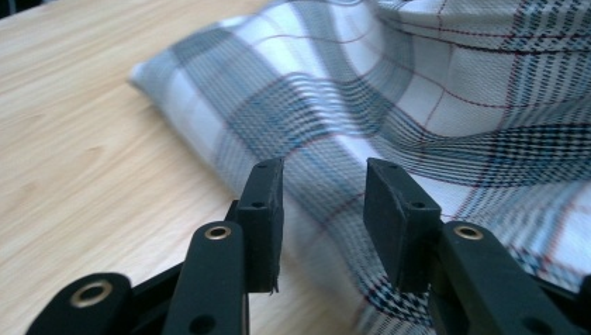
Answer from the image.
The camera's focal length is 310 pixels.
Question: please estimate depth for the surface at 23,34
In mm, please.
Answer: Roughly 288mm.

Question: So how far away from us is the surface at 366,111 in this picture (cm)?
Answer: Close to 20.0cm.

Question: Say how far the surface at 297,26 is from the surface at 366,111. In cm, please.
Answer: I'd say 7.9cm.

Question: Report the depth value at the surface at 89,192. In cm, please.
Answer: It's about 18.4cm away.

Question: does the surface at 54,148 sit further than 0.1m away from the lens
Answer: Yep

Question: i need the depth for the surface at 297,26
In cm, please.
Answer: About 21.4cm.

